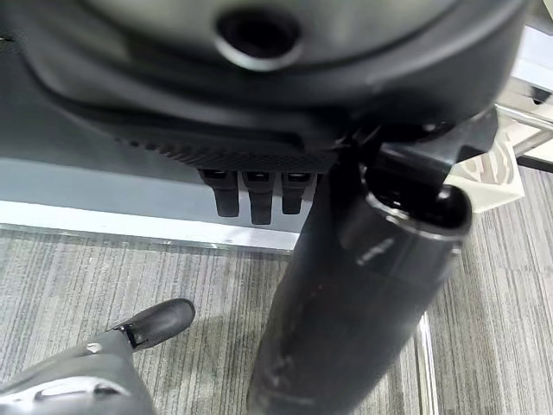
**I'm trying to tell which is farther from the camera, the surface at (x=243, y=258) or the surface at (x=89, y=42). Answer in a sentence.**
That's the surface at (x=243, y=258).

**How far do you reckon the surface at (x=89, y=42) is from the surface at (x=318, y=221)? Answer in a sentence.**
It's about 2 in.

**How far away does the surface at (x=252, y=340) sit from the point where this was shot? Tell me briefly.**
Roughly 22 in.

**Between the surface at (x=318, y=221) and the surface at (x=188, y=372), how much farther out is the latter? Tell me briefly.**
18 in behind.

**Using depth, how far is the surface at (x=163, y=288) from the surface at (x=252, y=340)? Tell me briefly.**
~9 in

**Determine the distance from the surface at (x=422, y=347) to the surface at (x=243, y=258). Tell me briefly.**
Best guess: 16 in.

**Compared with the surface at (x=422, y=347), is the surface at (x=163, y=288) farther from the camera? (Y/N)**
Y

